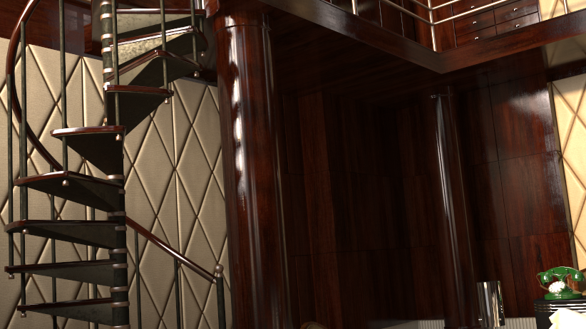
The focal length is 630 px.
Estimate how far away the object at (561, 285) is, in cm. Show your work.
Edges: (537, 278), (584, 278)
Physical size ≈ 19.9 cm
Size in the image = 584 - 537 = 47 px
Depth = focal length * physical size / size in the image = 630 * 19.9 / 47 = 266.7 cm
